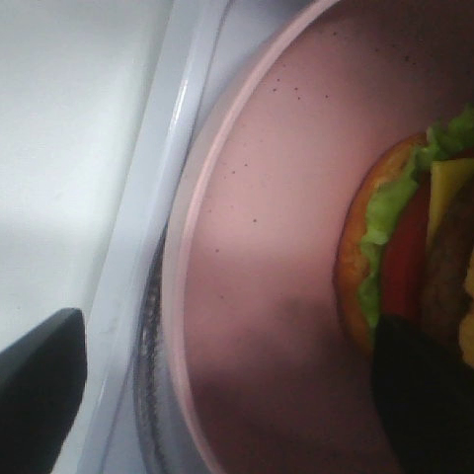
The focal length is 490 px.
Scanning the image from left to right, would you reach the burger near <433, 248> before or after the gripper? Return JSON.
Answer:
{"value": "after"}
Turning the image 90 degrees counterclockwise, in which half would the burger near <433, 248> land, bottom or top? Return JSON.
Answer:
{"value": "top"}
